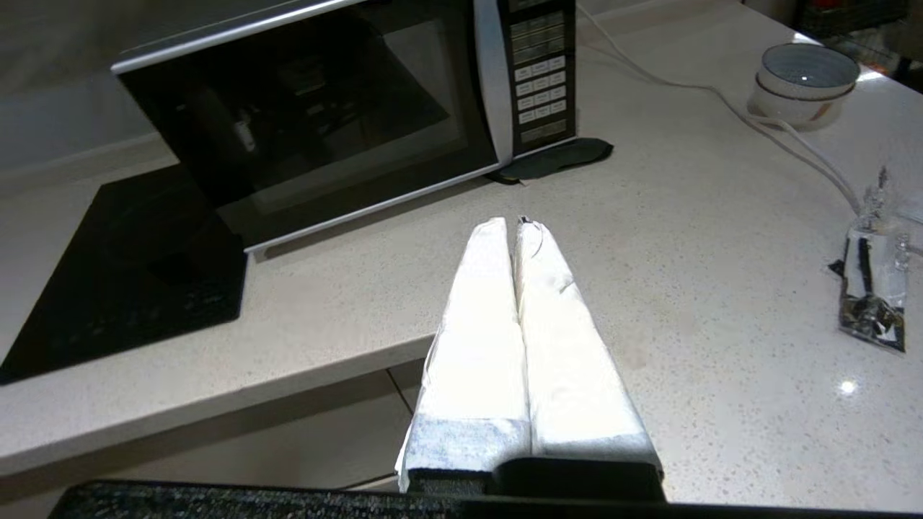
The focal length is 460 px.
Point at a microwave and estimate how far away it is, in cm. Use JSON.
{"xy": [334, 105], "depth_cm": 52.4}
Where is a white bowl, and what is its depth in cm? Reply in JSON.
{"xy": [805, 71], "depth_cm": 57.9}
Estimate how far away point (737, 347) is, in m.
0.440
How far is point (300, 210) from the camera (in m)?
0.594
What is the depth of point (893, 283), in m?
0.450
